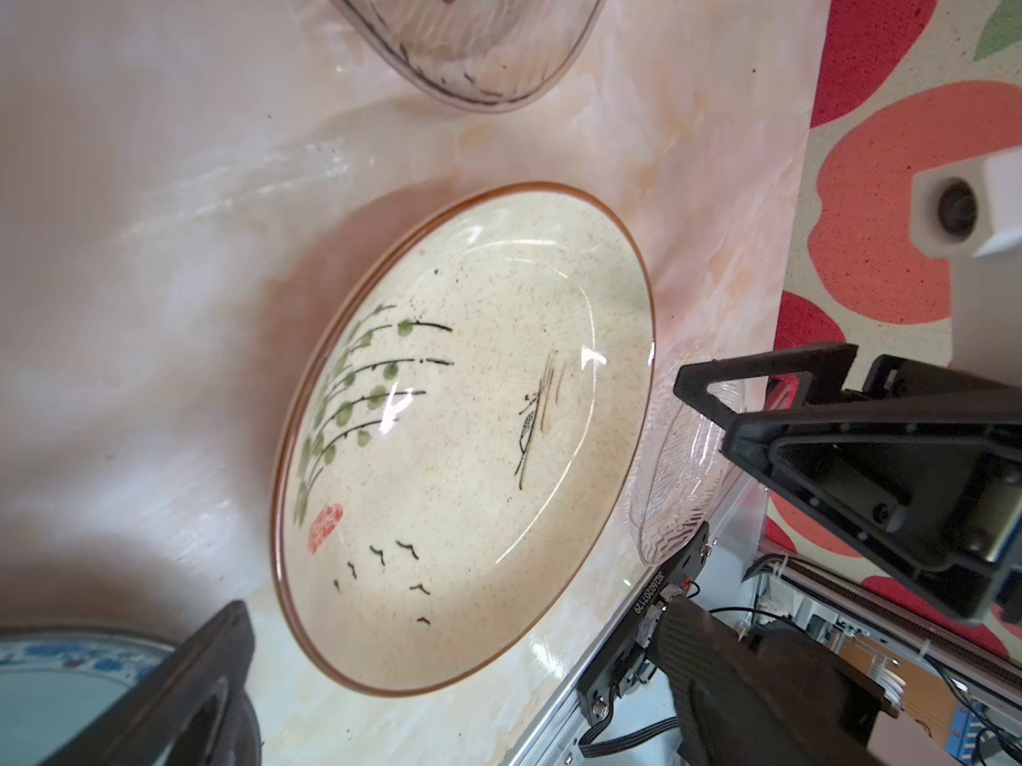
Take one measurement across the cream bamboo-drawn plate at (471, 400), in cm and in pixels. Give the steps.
Real size ≈ 16.2 cm
Edges: (345, 684), (576, 189)
Apparent size = sqrt((576 - 345)^2 + (684 - 189)^2) = 546 px
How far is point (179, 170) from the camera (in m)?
0.100
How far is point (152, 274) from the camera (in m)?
0.102
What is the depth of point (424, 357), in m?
0.154
